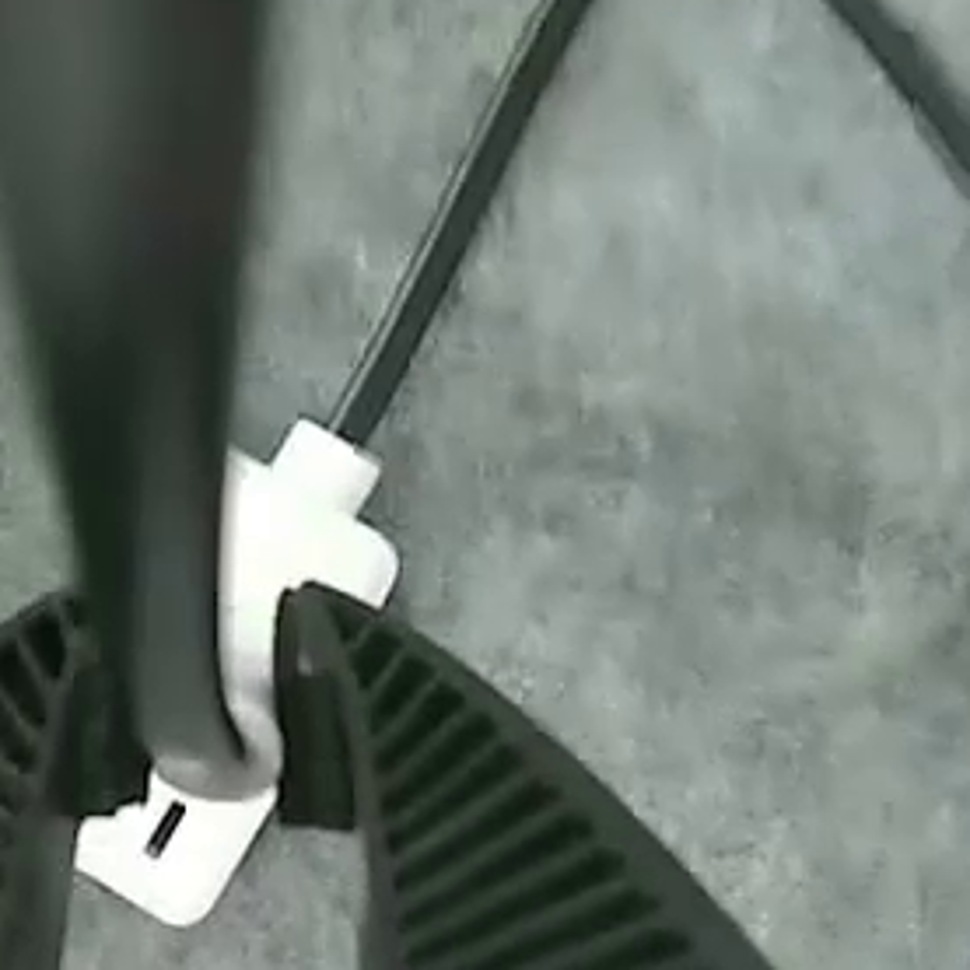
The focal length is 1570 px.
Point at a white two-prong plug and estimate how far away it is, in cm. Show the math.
Location: (169, 856)
Opposite edges: (154, 914), (343, 442)
Size in the image = √((343 − 154)² + (914 − 442)²) = 508 px
True size ≈ 5.7 cm
Distance from the camera = focal length × true size ÷ size in the image = 1570 × 5.7 ÷ 508 = 17.6 cm
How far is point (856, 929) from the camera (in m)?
0.190
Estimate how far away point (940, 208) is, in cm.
19.6
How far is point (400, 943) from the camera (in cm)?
9.3
